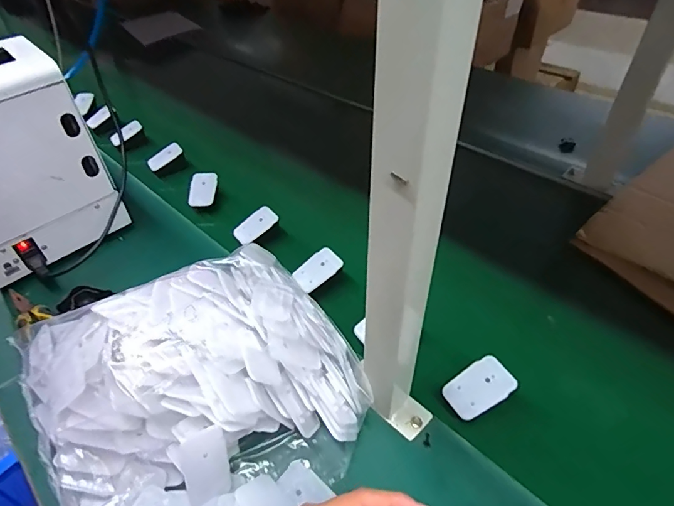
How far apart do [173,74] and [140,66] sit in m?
0.11

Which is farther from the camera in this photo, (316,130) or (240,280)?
(316,130)

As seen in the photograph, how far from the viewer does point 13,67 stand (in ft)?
1.73

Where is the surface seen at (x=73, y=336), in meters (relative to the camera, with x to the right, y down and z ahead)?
(-0.291, 0.092, 0.467)

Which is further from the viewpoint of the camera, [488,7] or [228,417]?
[488,7]

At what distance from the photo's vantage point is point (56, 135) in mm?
565

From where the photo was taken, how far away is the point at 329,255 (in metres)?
0.61

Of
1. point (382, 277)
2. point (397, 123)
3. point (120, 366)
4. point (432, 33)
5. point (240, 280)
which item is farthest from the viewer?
point (240, 280)

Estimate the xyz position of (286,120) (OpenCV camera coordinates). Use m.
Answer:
(-0.201, -0.520, 1.733)

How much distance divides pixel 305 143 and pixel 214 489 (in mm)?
1575

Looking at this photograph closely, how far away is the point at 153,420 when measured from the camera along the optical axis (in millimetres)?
424

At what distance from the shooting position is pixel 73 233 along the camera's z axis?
64.8 centimetres

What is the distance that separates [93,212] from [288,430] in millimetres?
449

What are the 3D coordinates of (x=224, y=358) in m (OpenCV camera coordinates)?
(-0.110, 0.103, 0.423)

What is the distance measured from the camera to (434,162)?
0.889 ft

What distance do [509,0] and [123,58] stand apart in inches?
49.96

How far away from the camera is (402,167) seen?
269 mm

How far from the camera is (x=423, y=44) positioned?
0.743ft

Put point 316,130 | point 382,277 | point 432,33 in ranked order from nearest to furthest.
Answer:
1. point 432,33
2. point 382,277
3. point 316,130

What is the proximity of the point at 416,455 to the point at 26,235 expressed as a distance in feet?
1.93

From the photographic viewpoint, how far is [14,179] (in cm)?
56.0

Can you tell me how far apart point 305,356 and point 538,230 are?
17.11 inches

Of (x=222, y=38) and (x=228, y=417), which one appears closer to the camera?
(x=228, y=417)
